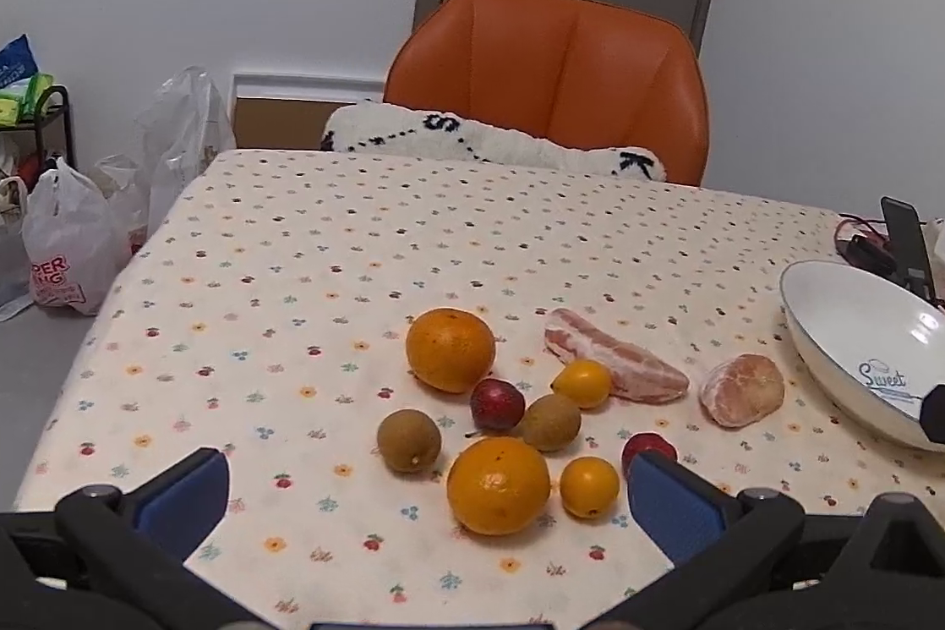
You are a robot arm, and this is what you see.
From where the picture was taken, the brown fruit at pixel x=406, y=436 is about 24.8 cm away.
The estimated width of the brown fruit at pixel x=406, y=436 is 2.6 cm.
